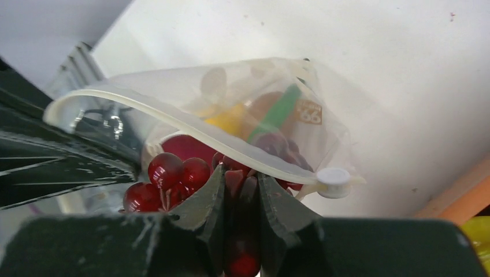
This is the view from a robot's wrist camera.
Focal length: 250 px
Is the zipper strip at pixel column 190, row 130 within a radius of 3 centimeters around the gripper fingertips? Yes or no?
No.
